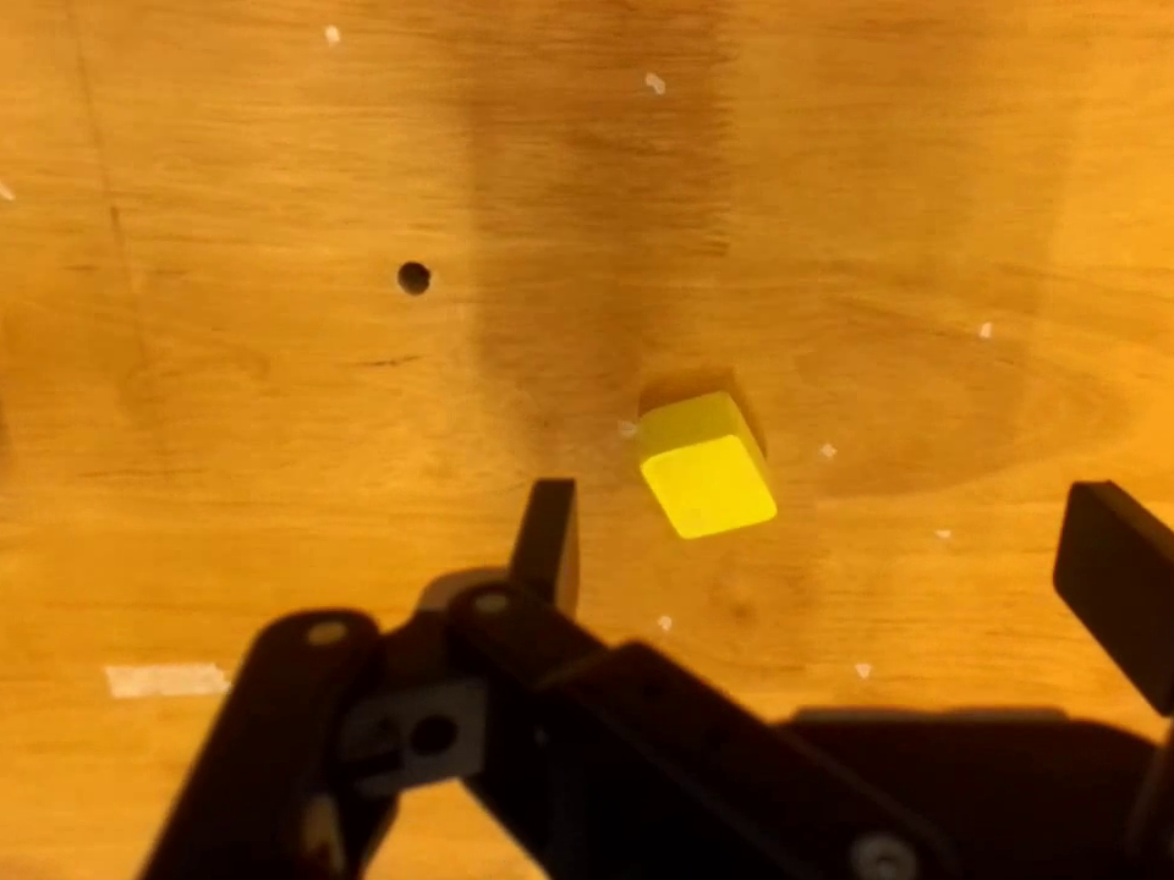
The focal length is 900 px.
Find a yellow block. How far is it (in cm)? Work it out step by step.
Position in the image: (702, 460)
Endpoints: (686, 399), (719, 532)
Size in the image = √((719 − 686)² + (532 − 399)²) = 137 px
True size ≈ 4.0 cm
Distance = focal length × true size / size in the image = 900 × 4.0 / 137 = 26.3 cm
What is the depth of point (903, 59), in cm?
23.4
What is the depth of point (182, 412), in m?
0.267
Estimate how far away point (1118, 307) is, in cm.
26.2
